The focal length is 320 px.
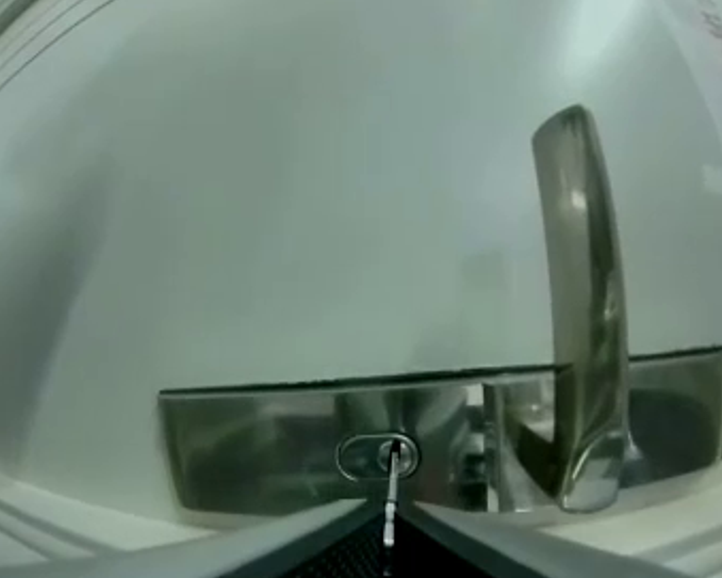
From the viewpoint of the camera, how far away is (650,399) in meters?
0.116

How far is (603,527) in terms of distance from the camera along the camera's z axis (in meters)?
0.105

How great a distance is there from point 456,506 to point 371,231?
14.4cm

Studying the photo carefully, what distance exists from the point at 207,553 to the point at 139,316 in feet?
0.550

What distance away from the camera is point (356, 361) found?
6.06 inches

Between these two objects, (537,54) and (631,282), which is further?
(537,54)

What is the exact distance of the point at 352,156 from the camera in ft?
0.568

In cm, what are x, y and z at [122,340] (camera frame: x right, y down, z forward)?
(-15.6, 2.9, 18.4)

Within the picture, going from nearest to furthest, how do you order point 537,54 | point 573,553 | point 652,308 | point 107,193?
point 573,553, point 652,308, point 537,54, point 107,193

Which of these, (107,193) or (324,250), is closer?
(324,250)

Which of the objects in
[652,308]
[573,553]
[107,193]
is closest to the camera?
[573,553]

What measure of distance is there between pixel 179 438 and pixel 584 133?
0.230 metres

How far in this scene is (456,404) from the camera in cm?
13.2

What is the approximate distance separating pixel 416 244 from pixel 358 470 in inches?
4.49

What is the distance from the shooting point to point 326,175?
0.571 ft

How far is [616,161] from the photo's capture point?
146 mm

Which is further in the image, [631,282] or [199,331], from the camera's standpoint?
[199,331]

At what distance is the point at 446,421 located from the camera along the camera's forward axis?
0.131 meters

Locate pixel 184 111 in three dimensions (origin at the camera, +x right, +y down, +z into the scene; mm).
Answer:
(-124, -126, 204)

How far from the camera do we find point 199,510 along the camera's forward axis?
0.148 metres

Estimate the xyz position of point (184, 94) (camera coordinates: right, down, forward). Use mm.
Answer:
(-129, -142, 207)

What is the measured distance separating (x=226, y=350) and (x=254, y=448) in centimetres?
5.5

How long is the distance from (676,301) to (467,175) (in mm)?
134
